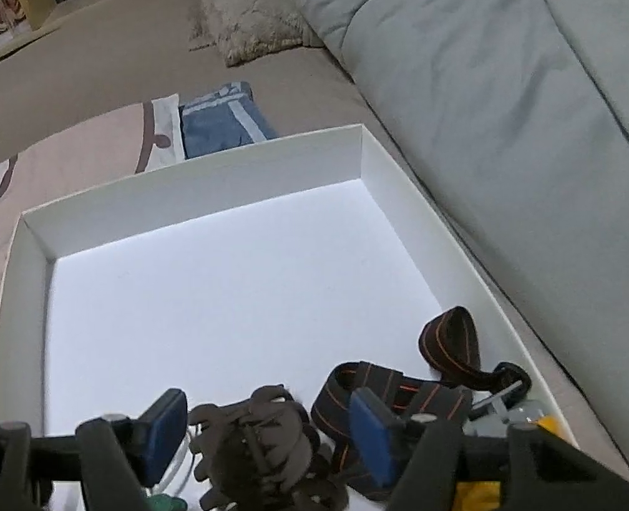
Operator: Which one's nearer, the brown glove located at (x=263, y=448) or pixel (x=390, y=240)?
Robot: The brown glove located at (x=263, y=448) is the nearer one.
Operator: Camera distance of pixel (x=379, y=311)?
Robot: That's 28.3 cm.
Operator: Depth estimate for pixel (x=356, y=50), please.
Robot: 41.4 cm, roughly.
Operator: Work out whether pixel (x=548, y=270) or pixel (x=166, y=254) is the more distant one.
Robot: Pixel (x=166, y=254), by depth.
